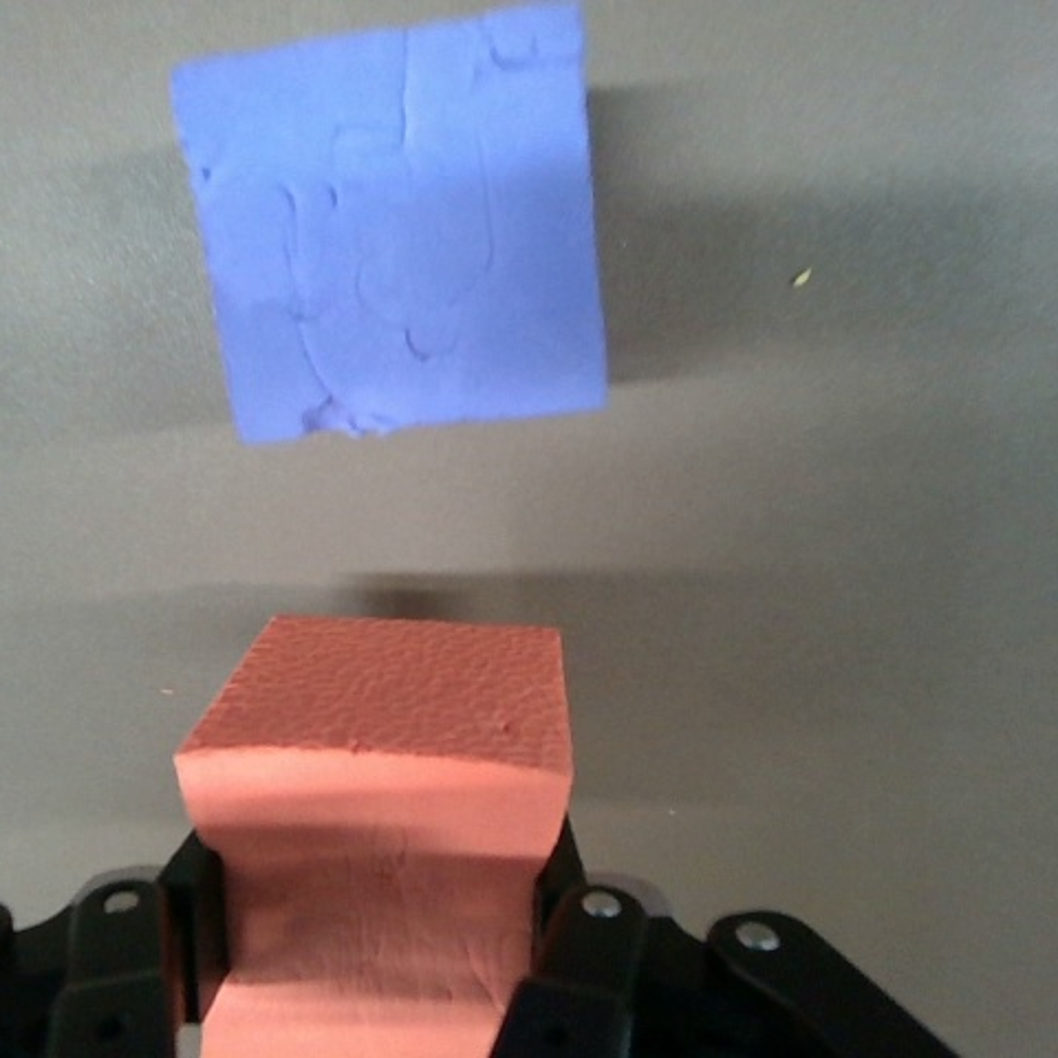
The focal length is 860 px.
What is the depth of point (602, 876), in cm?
23.3
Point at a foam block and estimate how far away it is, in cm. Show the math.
Pixel: (395, 186)
Opposite edges: (205, 245), (591, 205)
Size in pixels = sqrt((591 - 205)**2 + (245 - 205)**2) = 388 px
True size ~ 5.8 cm
Distance = focal length * true size / size in pixels = 860 * 5.8 / 388 = 12.9 cm
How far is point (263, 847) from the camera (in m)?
0.131
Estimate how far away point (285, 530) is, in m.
0.207
